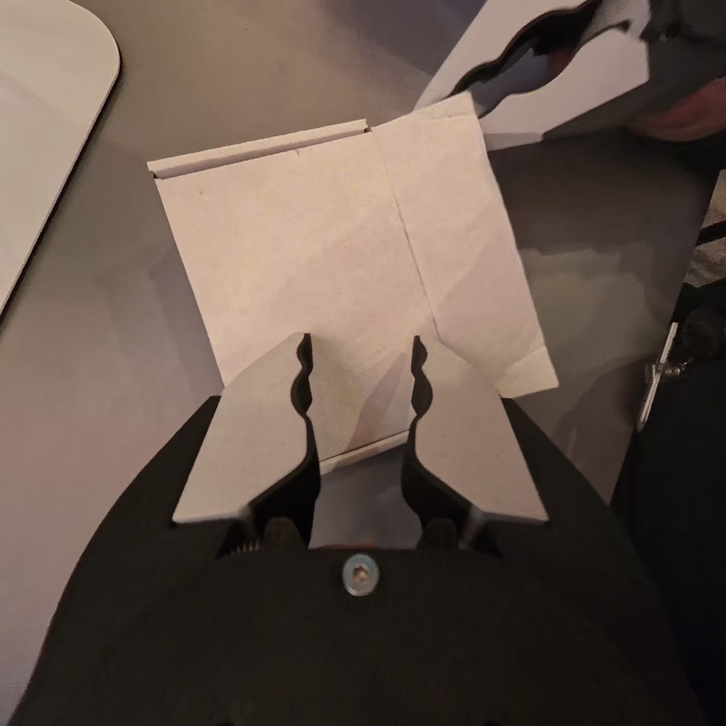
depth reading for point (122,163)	181 millimetres
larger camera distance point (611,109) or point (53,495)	point (53,495)
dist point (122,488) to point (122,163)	191 millimetres
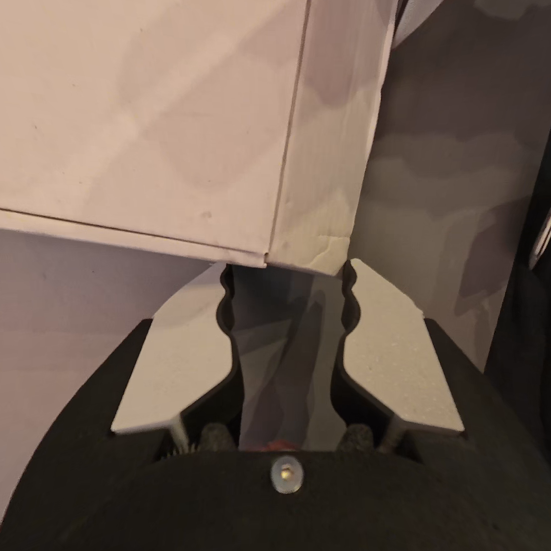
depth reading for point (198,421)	65 millimetres
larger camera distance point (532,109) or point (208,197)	point (532,109)
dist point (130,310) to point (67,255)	38 millimetres
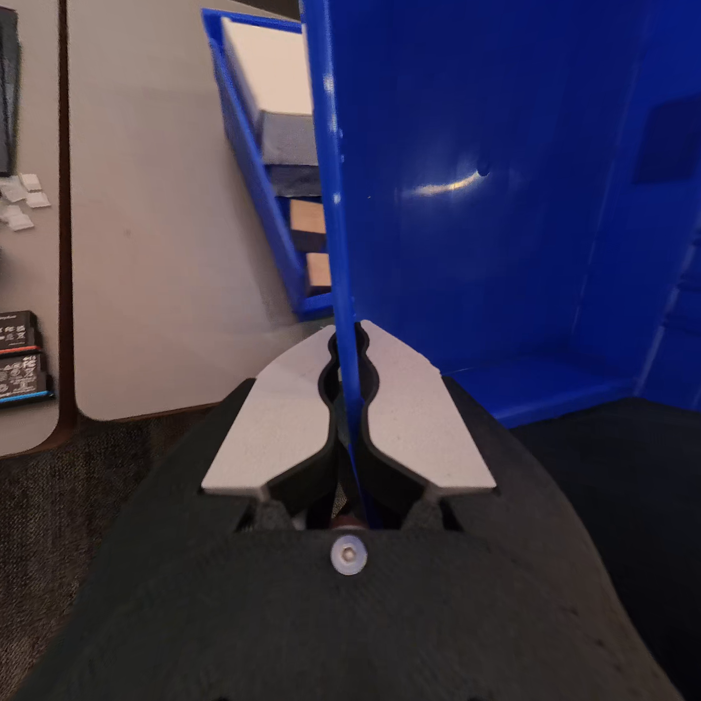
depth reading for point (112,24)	357 millimetres
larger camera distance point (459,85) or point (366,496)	point (459,85)
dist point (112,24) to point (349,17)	446 millimetres
